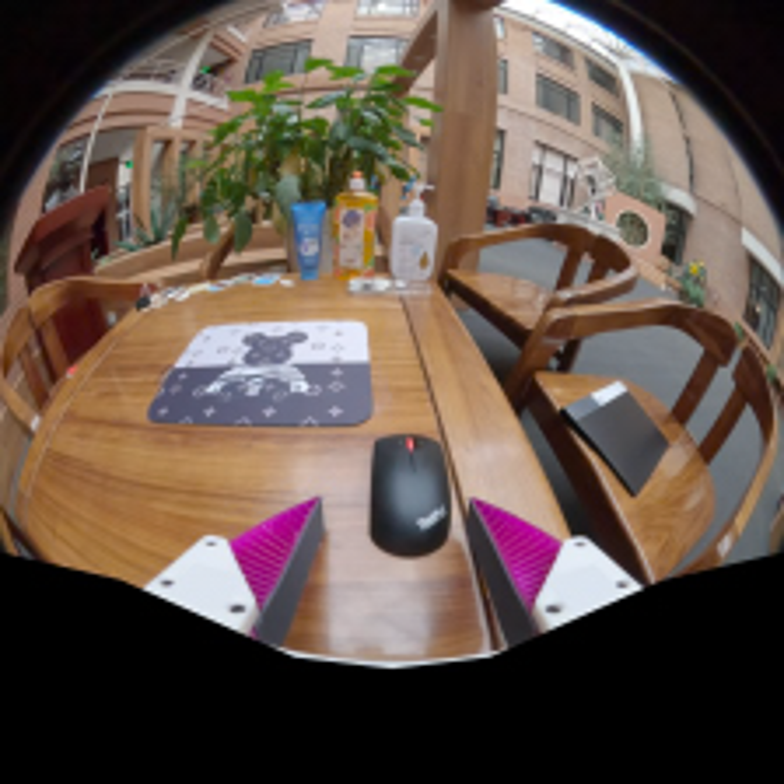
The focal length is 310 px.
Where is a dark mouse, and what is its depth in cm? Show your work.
Location: (411, 484)
Opposite edges: (372, 495), (449, 495)
Size in pixels = 449 - 372 = 77 px
Physical size: about 5.2 cm
Distance from the camera = focal length * physical size / size in pixels = 310 * 5.2 / 77 = 20.9 cm
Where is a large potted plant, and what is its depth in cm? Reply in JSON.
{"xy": [274, 152], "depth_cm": 70.4}
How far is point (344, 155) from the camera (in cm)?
77.5
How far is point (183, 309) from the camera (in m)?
0.46
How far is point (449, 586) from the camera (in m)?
0.17
